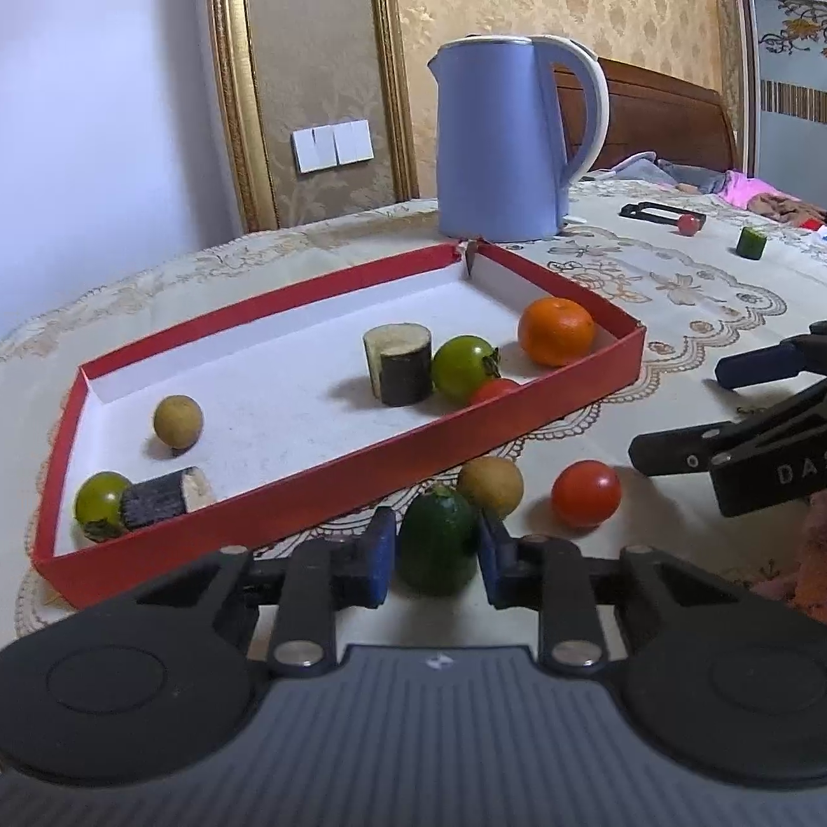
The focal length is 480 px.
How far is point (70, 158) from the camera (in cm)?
58.0
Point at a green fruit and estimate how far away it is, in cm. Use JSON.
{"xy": [464, 363], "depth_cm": 22.9}
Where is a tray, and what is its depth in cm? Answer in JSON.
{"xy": [298, 446], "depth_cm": 22.5}
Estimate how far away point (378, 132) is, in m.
0.878
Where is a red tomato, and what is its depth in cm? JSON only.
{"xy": [587, 489], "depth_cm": 16.6}
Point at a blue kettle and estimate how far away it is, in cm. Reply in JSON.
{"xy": [506, 173], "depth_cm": 44.0}
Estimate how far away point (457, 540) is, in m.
0.139
